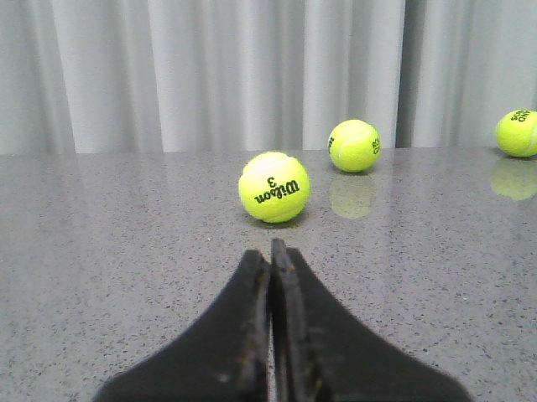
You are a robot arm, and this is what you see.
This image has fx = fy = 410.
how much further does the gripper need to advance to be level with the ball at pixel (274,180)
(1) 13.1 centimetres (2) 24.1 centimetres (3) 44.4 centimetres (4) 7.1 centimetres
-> 2
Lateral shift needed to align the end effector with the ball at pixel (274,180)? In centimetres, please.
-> 0.9 centimetres to the right.
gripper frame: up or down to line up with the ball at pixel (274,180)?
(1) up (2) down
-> 2
